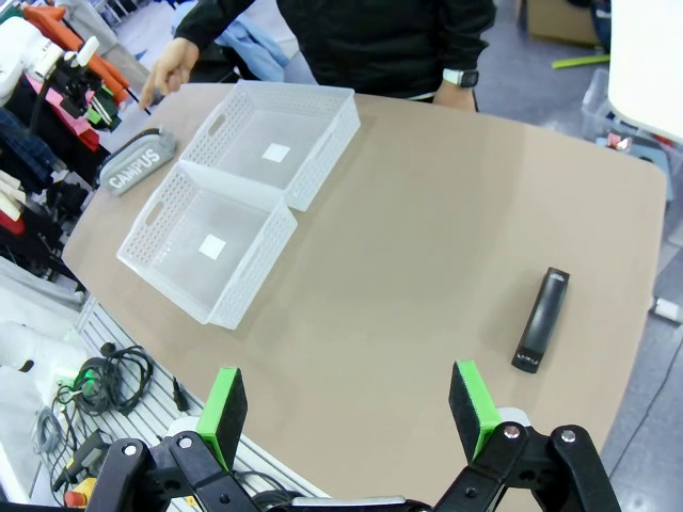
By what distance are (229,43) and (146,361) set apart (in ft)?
5.931

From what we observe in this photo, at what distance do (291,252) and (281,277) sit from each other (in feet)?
0.141

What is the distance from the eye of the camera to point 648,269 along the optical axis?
1.271ft

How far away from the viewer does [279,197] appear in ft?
1.807

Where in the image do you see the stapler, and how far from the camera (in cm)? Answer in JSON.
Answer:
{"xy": [540, 318], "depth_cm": 37.5}

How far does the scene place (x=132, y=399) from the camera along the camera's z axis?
73.4 cm

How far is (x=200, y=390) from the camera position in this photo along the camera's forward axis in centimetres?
54.2

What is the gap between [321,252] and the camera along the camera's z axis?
1.862 ft

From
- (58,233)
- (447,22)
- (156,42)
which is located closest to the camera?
(447,22)

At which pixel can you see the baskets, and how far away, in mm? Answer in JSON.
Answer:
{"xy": [326, 160], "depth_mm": 600}

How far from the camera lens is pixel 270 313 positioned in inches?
21.89

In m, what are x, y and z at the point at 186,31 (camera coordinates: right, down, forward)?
(-0.283, -0.423, 0.575)

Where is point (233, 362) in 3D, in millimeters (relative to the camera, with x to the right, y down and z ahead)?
(-160, 143, 543)

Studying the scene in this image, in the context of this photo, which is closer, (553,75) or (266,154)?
(266,154)

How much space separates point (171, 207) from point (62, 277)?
2404 millimetres

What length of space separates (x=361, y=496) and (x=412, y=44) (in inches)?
27.77

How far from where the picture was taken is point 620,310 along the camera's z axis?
0.384 meters

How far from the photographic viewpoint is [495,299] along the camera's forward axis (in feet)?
1.478

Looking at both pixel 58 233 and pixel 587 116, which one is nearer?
pixel 587 116
